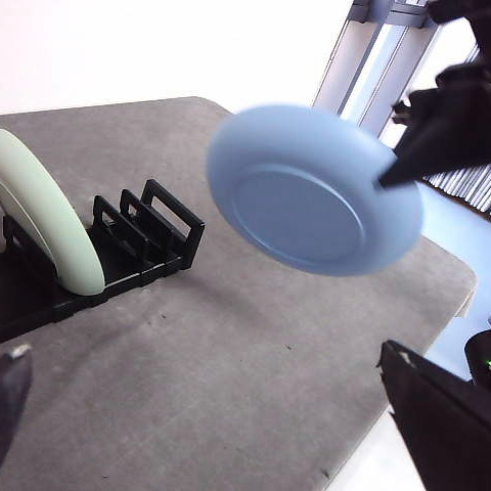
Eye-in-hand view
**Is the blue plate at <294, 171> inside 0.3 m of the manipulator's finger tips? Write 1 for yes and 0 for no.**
1

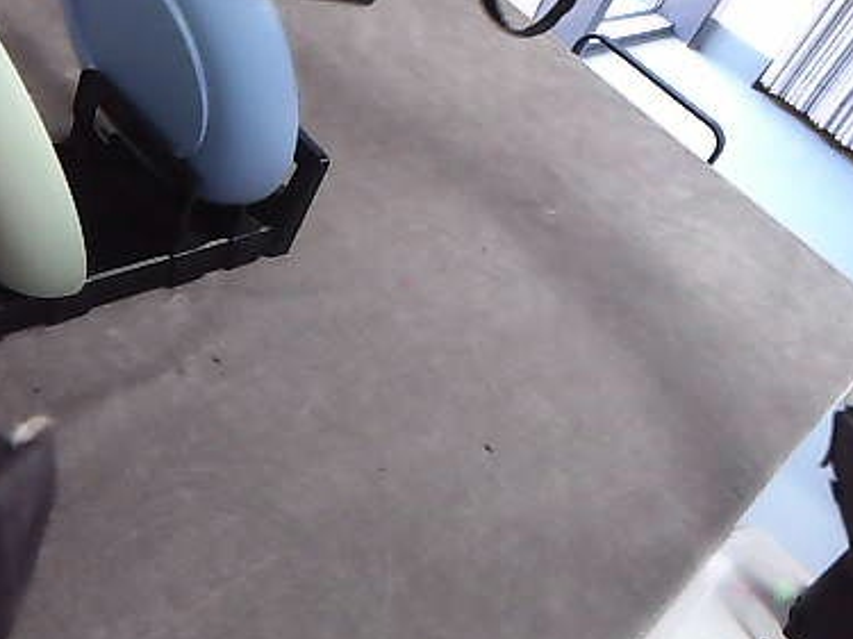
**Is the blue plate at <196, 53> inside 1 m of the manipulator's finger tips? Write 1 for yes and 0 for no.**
1

